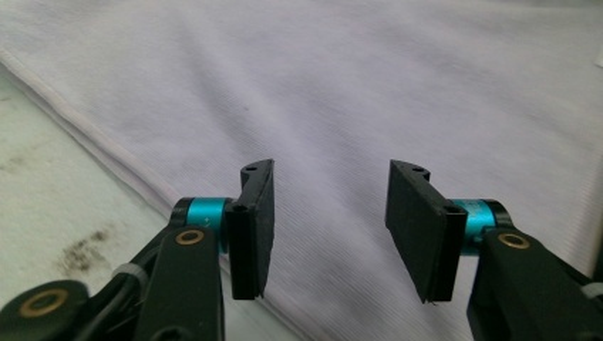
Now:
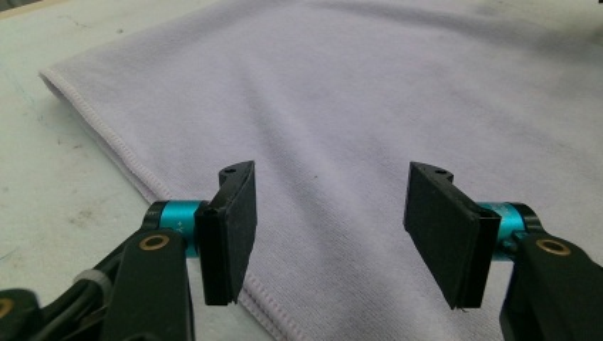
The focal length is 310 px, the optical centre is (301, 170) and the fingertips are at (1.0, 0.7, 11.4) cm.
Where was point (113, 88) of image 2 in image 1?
[38, 39]
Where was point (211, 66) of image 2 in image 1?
[147, 18]
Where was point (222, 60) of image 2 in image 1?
[160, 12]
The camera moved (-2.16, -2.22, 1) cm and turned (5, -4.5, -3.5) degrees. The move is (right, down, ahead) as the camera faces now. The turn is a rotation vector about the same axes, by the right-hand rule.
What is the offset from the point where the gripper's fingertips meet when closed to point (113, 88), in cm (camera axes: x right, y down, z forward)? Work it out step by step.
Same point in image 1: (38, 39)
Lens distortion: small
With the camera's turn undone = (38, 39) rotated by (-5, 4.5, 3.5) degrees = (92, 63)
Shift in y = 63 - 88 = -25 px
Pixels from centre = 63 - 170 = -107 px
Depth = (focal length * move down - pixels from centre * move ahead) / shift = (310 * (-2.22) - (-107) * 1) / (-25) = (-688.2 - (-107)) / (-25) = -581.2 / (-25) = 23.2 cm
Right of the camera ~ -14.3 cm
Down from the camera ~ -6.2 cm
From the fingertips = (right, down, depth) - fingertips = (-14.3, -6.2, 23.2) - (1.0, 0.7, 11.4) = (-15.3, -6.9, 11.8) cm
If I closed now, would that point be between the fingertips? no
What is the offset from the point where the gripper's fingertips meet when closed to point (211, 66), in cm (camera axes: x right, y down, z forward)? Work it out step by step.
Same point in image 1: (147, 18)
Lens distortion: small
With the camera's turn undone = (147, 18) rotated by (-5, 4.5, 3.5) degrees = (189, 47)
Shift in x = 189 - 211 = -22 px
Pixels from centre = 189 - 301 = -112 px
Depth = (focal length * move right - pixels from centre * move ahead) / shift = (310 * (-2.16) - (-112) * 1) / (-22) = (-669.6 - (-112)) / (-22) = -557.6 / (-22) = 25.3 cm
Right of the camera = (x - centre x) * depth / focal length = (211 - 301) * 25.3 / 310 = -7.3 cm
Down from the camera = (y - centre y) * depth / focal length = (66 - 170) * 25.3 / 310 = -8.5 cm
From the fingertips = (right, down, depth) - fingertips = (-7.3, -8.5, 25.3) - (1.0, 0.7, 11.4) = (-8.3, -9.2, 13.9) cm
If I closed now, would that point be between the fingertips? no
